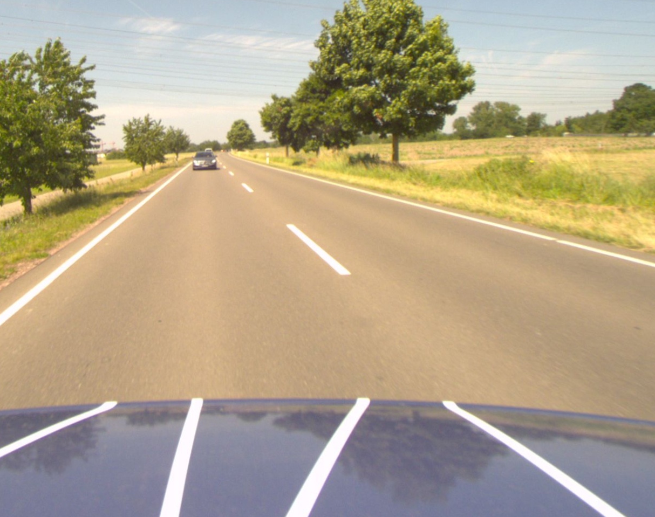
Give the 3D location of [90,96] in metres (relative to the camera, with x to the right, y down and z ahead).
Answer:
(-7.34, -4.91, 13.68)

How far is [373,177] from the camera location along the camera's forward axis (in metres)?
23.5

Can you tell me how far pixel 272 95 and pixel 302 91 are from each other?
2.44 meters

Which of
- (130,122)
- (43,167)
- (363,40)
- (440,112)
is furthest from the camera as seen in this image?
(130,122)

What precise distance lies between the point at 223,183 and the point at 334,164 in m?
9.00

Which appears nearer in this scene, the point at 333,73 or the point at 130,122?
the point at 333,73

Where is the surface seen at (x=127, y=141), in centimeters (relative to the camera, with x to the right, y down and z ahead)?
(-1910, -1082, 4365)

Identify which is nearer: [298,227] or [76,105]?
[298,227]

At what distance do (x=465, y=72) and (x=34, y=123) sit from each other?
19836 mm

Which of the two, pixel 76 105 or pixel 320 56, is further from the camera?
pixel 320 56

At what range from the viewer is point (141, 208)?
43.7 feet

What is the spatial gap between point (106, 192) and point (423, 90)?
14253 mm

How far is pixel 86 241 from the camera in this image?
8603 mm

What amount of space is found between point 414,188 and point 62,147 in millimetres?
11943

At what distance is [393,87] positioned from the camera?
21969 millimetres

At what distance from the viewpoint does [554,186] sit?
1311 centimetres

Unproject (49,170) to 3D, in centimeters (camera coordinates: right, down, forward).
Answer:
(-798, -234, 1272)

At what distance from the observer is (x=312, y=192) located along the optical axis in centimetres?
1814

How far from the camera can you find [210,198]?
15981 mm

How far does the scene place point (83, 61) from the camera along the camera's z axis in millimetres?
14507

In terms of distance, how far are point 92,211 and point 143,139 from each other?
30349 millimetres

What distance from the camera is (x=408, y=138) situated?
2402cm

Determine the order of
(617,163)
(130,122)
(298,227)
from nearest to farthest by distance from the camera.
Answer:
(298,227) → (617,163) → (130,122)
